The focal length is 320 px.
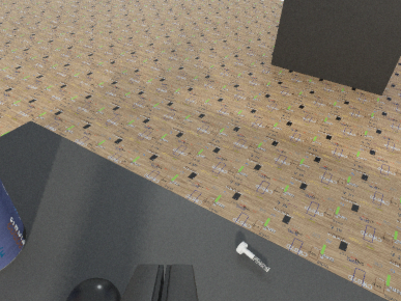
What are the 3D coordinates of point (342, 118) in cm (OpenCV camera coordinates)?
(92.6, -20.5, 207.4)

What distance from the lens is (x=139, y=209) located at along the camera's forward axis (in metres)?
0.347

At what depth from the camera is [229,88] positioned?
2317 mm

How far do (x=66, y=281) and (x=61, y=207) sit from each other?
0.092 meters

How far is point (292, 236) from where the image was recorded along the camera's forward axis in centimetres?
133.0

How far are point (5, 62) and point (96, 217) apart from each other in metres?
2.666

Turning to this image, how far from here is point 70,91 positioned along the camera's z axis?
2172 millimetres

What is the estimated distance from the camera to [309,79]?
250.0cm

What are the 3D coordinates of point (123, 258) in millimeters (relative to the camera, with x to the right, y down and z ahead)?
(-75, 104, 299)

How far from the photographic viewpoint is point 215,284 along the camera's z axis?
0.931ft

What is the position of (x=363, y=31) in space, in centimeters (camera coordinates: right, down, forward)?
(112.0, -81.1, 219.4)

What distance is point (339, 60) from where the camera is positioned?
237.4cm

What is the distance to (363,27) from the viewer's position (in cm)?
218.5

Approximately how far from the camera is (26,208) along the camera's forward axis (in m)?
0.340
